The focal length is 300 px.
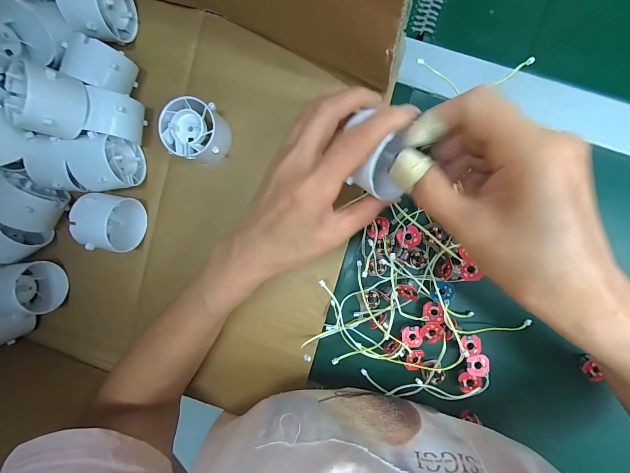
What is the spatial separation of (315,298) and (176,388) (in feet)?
0.467

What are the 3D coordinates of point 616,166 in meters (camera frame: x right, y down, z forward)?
(0.259, -0.060, 0.254)

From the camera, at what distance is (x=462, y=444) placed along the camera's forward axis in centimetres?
19.9

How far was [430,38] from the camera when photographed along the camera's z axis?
272mm

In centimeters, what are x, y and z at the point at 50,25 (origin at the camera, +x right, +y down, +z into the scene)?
(-21.6, -17.3, 24.3)

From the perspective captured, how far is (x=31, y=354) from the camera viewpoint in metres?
0.313

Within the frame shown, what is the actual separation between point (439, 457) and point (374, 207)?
0.550 feet

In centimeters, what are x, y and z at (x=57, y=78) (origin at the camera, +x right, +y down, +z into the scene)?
(-18.9, -11.6, 21.7)

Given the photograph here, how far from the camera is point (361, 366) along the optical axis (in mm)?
288

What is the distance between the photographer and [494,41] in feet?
0.884

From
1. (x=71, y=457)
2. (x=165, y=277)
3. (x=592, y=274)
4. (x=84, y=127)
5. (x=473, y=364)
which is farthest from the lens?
(x=165, y=277)

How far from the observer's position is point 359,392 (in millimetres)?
244

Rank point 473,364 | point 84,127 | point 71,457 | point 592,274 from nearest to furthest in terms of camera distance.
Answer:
point 592,274, point 71,457, point 84,127, point 473,364

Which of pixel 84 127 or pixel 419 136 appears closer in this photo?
pixel 419 136

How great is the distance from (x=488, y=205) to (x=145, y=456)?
25.8 centimetres

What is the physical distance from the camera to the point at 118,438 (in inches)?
7.64

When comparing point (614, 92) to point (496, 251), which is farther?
point (614, 92)

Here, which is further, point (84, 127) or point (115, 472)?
point (84, 127)

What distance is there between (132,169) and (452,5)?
32.7 cm

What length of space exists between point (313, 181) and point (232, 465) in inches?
7.19

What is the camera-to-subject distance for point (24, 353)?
307 millimetres

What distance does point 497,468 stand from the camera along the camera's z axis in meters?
0.182

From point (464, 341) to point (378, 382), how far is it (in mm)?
88
